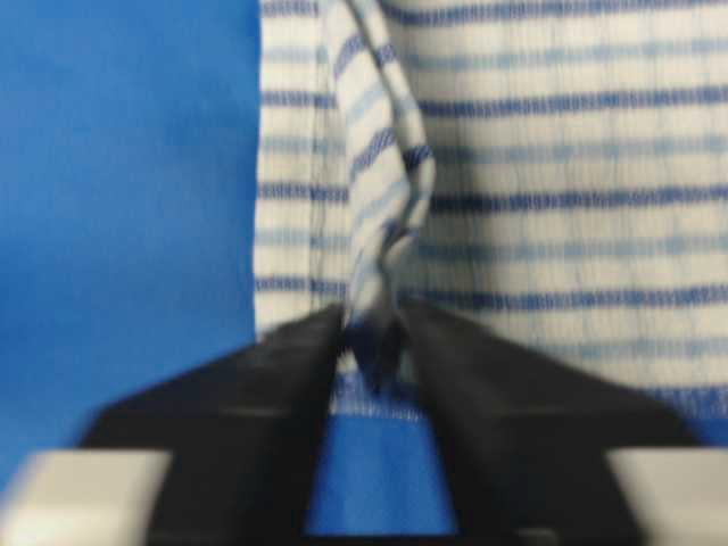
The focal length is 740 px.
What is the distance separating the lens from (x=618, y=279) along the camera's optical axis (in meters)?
0.201

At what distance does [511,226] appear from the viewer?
205 mm

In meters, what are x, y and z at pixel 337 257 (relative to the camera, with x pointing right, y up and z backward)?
(-0.006, 0.007, -0.206)

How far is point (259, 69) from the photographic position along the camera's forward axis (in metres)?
0.218

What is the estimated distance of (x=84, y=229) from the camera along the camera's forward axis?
22.1 centimetres

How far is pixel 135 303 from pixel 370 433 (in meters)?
0.078

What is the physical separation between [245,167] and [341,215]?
0.109 feet

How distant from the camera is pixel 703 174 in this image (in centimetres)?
20.1

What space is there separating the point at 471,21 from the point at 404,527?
14.3 cm

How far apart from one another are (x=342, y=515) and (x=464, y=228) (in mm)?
86

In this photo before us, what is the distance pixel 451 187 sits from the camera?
207mm

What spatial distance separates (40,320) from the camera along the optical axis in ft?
0.724

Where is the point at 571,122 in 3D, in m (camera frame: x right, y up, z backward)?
(0.059, 0.045, -0.206)

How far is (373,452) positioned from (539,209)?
8.1 centimetres

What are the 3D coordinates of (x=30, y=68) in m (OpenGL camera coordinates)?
(-0.102, 0.067, -0.230)

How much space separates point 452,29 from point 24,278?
5.77 inches

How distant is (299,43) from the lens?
0.214 meters

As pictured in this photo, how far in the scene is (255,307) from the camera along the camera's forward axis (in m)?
0.209
